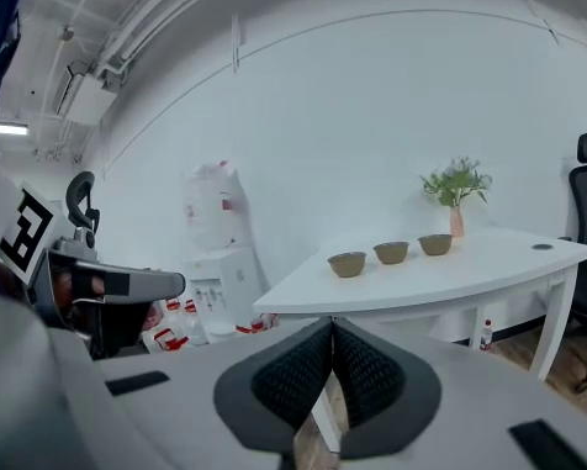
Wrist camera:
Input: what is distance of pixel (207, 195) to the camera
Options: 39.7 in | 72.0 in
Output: 39.7 in
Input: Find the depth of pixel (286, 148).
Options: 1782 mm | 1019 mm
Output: 1019 mm
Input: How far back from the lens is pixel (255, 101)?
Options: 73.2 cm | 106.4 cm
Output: 106.4 cm
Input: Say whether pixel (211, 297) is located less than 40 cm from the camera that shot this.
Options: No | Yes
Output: No
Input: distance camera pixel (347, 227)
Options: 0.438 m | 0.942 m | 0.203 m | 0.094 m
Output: 0.942 m
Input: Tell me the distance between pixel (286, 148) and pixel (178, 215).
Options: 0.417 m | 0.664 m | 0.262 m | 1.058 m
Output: 1.058 m
